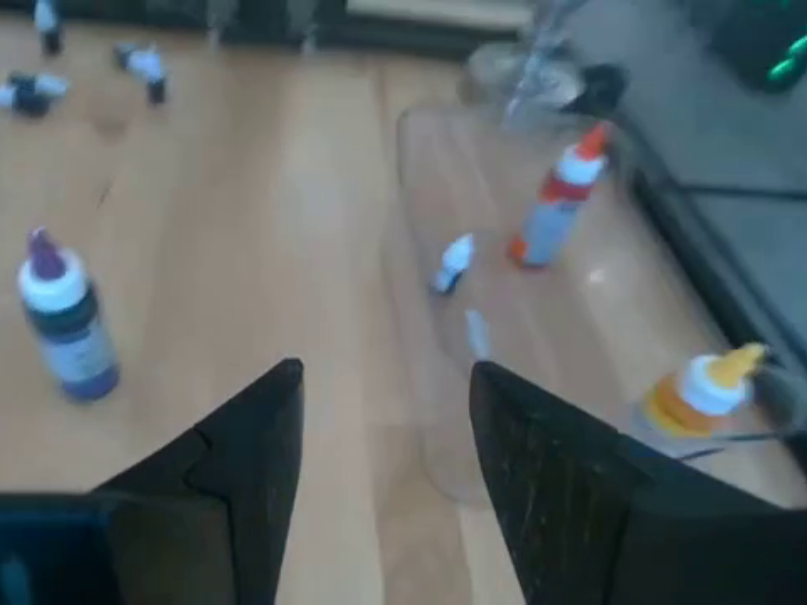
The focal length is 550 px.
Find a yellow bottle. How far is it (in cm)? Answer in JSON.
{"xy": [698, 394], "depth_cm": 26.3}
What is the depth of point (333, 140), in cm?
51.1
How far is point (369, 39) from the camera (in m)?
0.625
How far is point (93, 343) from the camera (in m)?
0.279
